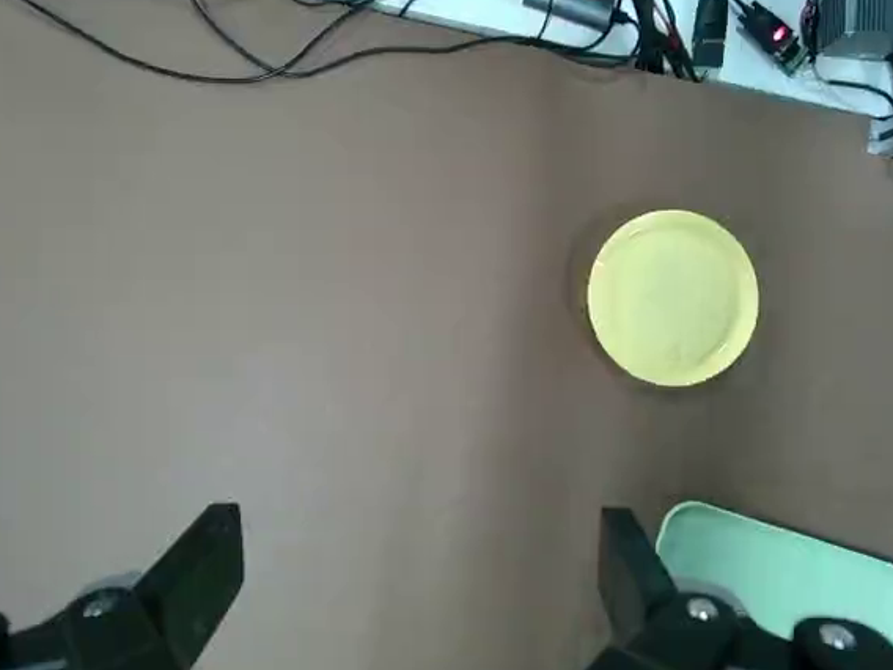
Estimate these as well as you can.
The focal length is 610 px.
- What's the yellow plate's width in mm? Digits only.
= 186
